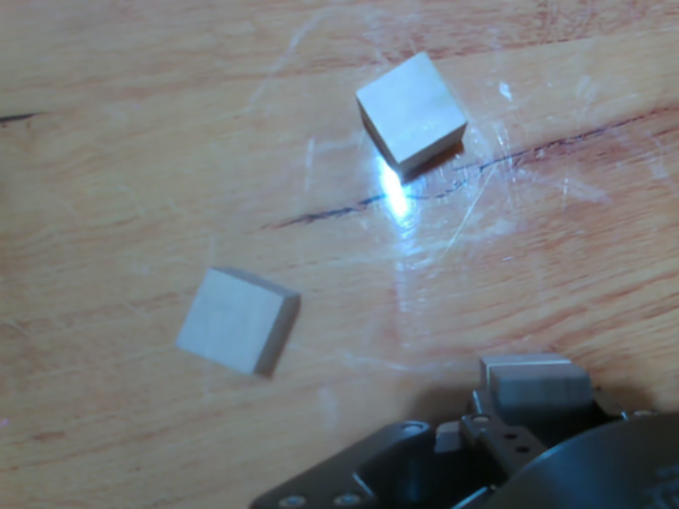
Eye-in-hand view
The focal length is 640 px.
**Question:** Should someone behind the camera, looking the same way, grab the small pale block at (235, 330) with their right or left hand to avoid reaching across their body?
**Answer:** left

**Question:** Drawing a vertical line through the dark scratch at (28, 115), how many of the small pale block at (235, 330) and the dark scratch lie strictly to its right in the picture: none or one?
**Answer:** one

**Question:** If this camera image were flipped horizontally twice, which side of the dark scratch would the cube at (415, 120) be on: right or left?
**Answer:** right

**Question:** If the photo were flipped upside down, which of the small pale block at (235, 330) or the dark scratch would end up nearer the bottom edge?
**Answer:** the dark scratch

